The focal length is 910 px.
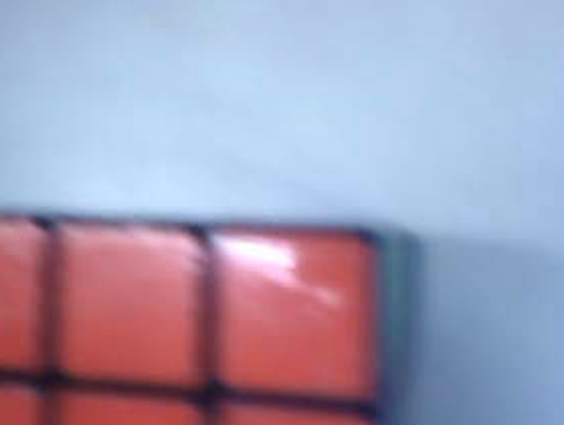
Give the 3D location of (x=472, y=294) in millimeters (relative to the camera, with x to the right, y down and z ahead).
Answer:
(32, 14, 153)

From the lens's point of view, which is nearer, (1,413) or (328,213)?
(1,413)

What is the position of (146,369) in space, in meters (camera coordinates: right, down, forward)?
(-0.015, 0.018, 0.103)

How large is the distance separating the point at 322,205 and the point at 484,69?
0.116 ft

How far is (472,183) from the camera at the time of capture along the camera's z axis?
154 millimetres

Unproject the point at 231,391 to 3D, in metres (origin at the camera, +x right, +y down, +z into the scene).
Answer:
(-0.006, 0.020, 0.101)

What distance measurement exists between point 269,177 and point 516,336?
0.163 ft

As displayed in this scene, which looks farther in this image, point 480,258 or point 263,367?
point 480,258

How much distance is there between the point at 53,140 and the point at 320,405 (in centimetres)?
9.1

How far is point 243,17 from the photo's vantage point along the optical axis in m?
0.163

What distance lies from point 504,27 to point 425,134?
0.022 meters

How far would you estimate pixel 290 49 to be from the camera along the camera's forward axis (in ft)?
0.527

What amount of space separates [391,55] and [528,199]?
34mm

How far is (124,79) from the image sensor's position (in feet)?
0.548

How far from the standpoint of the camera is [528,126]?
15.2 centimetres

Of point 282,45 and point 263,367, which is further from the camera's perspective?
point 282,45

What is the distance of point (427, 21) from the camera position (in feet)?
0.511

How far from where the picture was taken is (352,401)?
0.323 feet

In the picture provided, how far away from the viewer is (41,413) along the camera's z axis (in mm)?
106

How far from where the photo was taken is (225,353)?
0.333 ft
